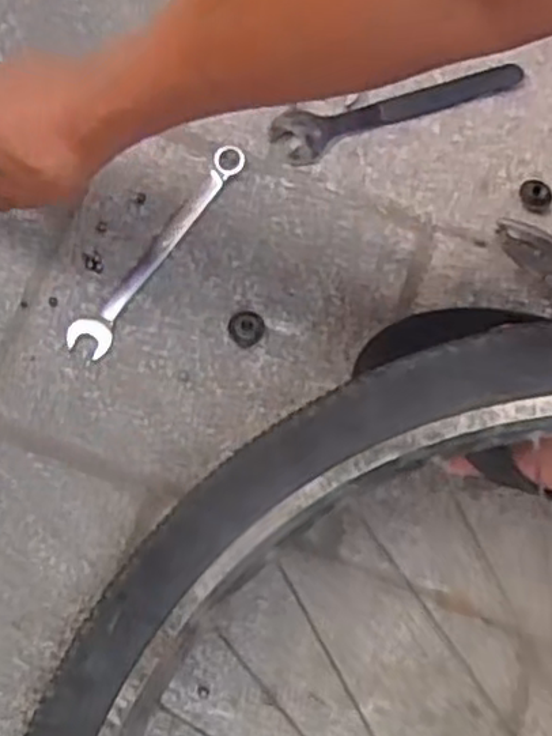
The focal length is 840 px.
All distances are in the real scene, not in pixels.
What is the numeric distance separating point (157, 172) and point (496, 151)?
0.824ft

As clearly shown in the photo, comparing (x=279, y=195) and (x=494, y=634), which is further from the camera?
(x=279, y=195)

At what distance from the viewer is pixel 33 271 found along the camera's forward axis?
0.572 m

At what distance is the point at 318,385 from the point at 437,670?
187 millimetres

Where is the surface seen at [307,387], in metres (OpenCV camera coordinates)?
(0.020, 0.012, 0.568)

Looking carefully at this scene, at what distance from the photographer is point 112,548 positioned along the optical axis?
1.730 ft

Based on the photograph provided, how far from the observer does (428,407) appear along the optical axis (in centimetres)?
46.0

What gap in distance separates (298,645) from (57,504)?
0.172m

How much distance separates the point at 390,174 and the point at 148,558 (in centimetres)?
32.3

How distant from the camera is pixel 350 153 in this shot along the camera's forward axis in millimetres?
615

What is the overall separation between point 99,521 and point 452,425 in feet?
0.746

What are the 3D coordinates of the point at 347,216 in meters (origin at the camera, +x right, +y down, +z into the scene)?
(0.050, -0.109, 0.607)

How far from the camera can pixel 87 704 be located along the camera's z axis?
45.9 centimetres

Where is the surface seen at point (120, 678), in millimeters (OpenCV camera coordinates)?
(-86, 168, 462)

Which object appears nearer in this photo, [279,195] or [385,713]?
[385,713]

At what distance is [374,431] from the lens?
0.466 meters

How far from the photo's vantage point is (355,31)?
0.318 meters

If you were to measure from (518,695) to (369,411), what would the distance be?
0.685 feet

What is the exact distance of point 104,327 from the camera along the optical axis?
22.14 inches

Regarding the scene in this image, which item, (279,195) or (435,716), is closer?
(435,716)

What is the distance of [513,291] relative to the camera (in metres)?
0.597
